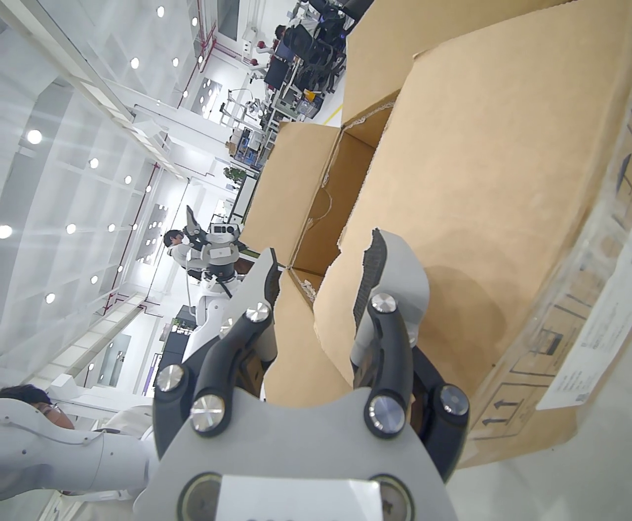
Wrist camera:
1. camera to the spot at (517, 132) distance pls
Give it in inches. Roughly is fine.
4 in
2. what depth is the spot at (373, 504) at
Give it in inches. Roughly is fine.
2 in
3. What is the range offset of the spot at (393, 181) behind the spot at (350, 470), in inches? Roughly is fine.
4 in
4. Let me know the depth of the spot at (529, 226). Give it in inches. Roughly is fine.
4 in
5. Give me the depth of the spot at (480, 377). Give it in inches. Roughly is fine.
4 in
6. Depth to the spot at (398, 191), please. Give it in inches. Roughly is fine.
6 in
